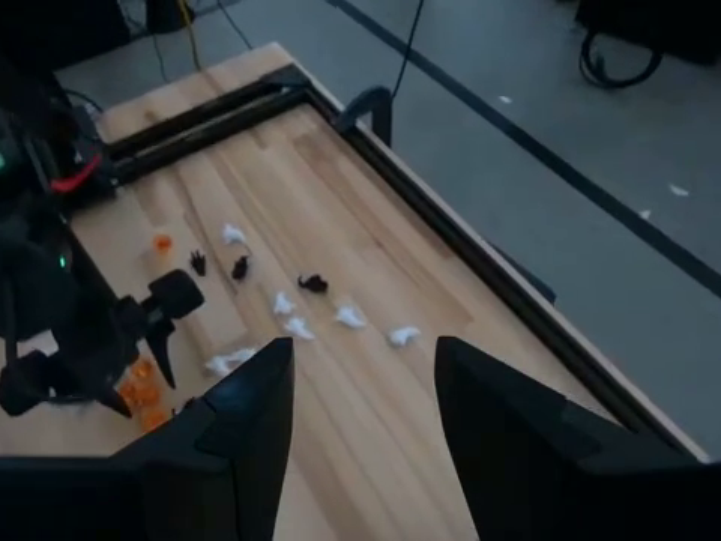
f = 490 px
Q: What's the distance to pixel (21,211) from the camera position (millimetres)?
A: 330 millimetres.
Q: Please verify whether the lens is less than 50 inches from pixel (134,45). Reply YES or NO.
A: NO.
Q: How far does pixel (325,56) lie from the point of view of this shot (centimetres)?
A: 233.7 centimetres.
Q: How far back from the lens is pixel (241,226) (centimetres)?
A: 62.1 centimetres.
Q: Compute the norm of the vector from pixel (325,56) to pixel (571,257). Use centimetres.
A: 147.4 centimetres.
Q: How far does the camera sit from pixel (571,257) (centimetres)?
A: 163.6 centimetres.
